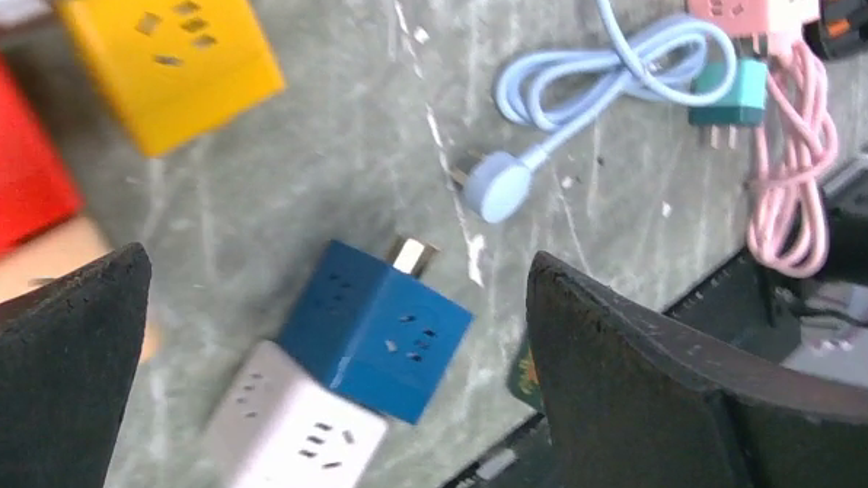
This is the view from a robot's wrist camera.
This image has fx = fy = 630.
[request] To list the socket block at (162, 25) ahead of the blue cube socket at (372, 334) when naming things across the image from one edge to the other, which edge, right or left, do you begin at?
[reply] left
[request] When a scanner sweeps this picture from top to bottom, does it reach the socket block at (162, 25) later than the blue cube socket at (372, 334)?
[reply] no
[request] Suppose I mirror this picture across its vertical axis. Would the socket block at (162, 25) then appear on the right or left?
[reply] right
